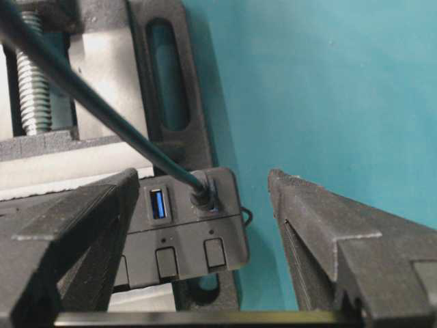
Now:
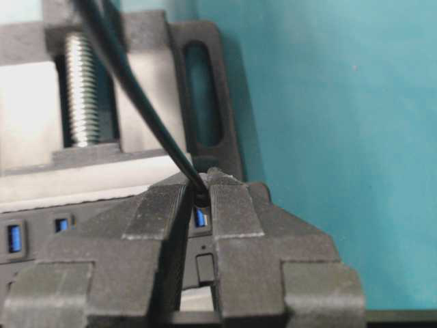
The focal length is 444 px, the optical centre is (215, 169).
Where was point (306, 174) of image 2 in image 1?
[280, 157]
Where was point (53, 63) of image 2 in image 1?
[2, 46]
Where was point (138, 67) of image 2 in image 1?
[94, 47]
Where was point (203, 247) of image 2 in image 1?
[163, 240]
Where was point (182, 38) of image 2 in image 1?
[144, 16]
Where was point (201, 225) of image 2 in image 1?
[160, 216]
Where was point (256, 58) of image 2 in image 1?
[225, 34]
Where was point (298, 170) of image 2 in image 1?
[271, 153]
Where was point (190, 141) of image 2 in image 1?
[154, 125]
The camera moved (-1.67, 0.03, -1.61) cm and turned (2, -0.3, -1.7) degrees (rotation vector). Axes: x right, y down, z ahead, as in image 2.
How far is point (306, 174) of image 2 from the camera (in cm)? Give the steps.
Same point in image 1: (280, 157)
Lens distortion: small
With the camera's turn undone = (280, 157) rotated by (-2, 0.3, 1.7) degrees = (282, 174)
Shift in x = 282 - 306 = -24 px
Pixels from centre = 282 - 215 = 67 px
Depth = (focal length * move right - pixels from centre * move ahead) / shift = (444 * (-1.67) - 67 * (-1.61)) / (-24) = (-741.48 - (-107.87)) / (-24) = -633.61 / (-24) = 26.4 cm
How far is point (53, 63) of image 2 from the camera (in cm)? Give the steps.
Same point in image 1: (2, 46)
Lens distortion: small
With the camera's turn undone = (2, 46) rotated by (-2, 0.3, 1.7) degrees = (10, 57)
Shift in x = 10 - 53 = -43 px
Pixels from centre = 10 - 215 = -205 px
Depth = (focal length * move right - pixels from centre * move ahead) / shift = (444 * (-1.67) - (-205) * (-1.61)) / (-43) = (-741.48 - 330.05) / (-43) = -1071.53 / (-43) = 24.9 cm
